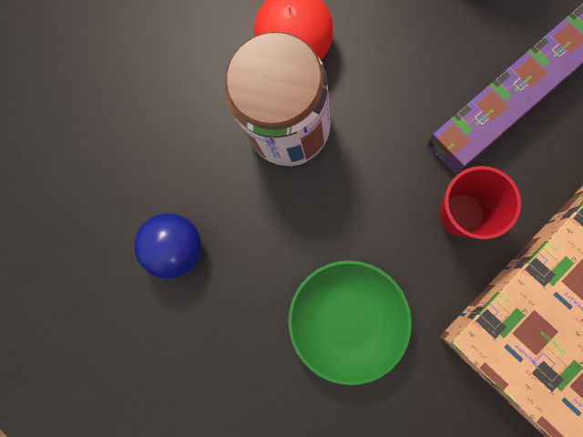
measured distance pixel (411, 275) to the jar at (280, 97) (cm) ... 23
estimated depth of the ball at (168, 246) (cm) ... 50
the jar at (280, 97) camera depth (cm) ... 43
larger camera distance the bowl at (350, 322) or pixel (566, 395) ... bowl at (350, 322)
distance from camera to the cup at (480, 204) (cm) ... 53
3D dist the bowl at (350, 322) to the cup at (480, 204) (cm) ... 18
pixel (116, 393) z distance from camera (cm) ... 55
